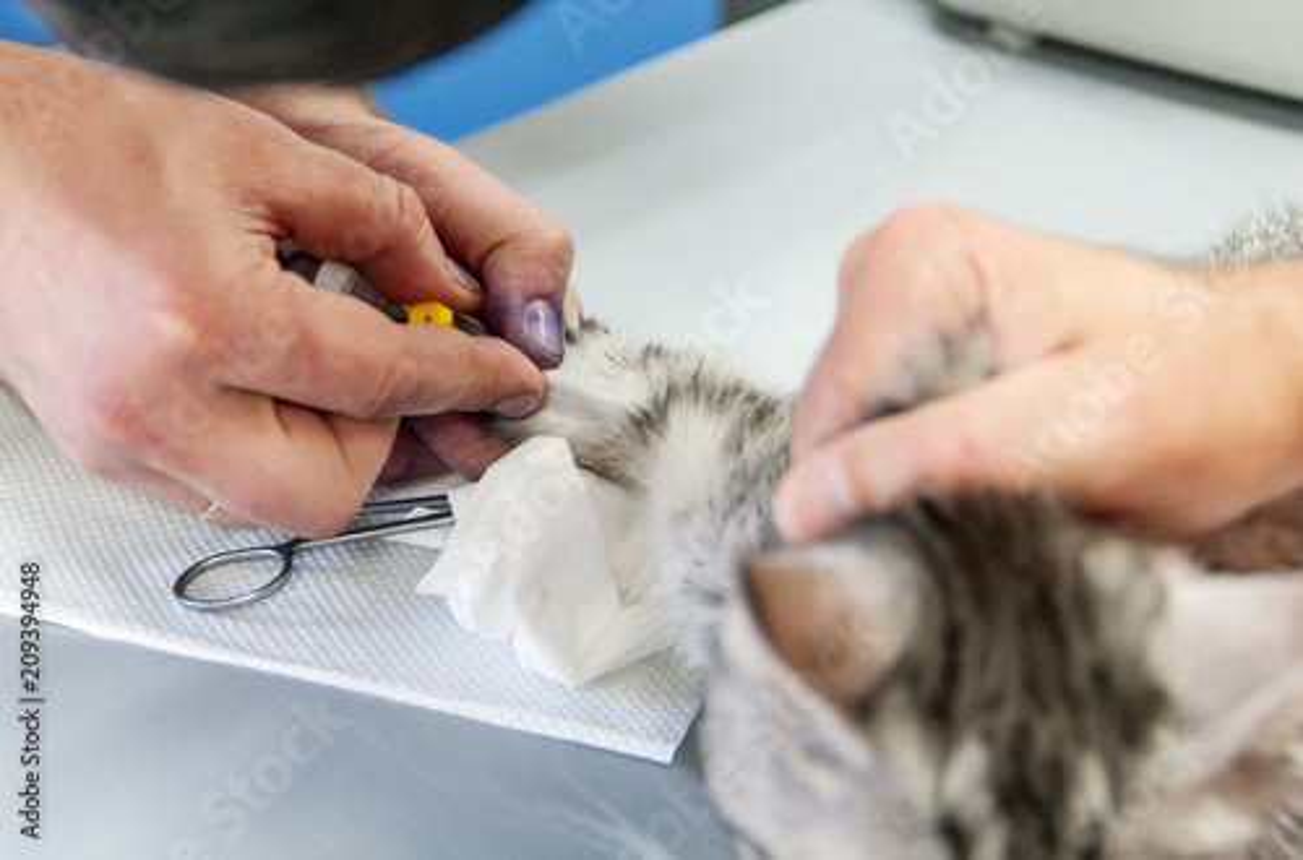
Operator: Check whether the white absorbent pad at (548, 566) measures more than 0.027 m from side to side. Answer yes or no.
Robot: Yes.
